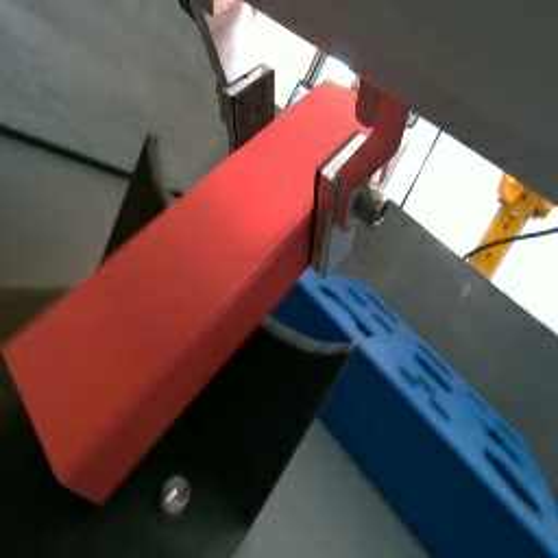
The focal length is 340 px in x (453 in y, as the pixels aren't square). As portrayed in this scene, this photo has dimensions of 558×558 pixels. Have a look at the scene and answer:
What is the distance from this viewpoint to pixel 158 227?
116 millimetres

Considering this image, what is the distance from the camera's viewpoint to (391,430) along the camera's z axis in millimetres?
220

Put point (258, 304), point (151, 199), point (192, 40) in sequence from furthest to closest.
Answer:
point (192, 40)
point (151, 199)
point (258, 304)

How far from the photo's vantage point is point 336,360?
11.8cm

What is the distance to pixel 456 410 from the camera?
0.878 feet

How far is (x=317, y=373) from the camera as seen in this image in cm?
12.1

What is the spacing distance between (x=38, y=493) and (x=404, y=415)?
0.194m

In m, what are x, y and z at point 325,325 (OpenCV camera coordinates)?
(0.038, 0.025, 0.244)

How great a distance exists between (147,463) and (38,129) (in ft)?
0.800

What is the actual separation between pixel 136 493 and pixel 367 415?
15.9 cm

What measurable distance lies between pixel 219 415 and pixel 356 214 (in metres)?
0.080

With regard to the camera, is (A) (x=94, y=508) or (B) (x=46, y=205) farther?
(B) (x=46, y=205)

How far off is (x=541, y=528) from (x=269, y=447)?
0.180m

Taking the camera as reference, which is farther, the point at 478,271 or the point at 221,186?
the point at 478,271

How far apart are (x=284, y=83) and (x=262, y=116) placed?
320.4 centimetres

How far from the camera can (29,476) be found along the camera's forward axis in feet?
0.324

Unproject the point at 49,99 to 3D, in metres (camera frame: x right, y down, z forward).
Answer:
(-0.184, -0.111, 0.278)

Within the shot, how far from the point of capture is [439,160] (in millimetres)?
2036

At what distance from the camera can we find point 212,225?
114 millimetres

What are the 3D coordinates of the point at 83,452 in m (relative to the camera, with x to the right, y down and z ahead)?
(-0.049, 0.034, 0.087)

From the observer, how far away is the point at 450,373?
0.371m

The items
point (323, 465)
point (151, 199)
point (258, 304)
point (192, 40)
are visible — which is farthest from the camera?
point (192, 40)

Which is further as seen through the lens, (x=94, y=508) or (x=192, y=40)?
(x=192, y=40)
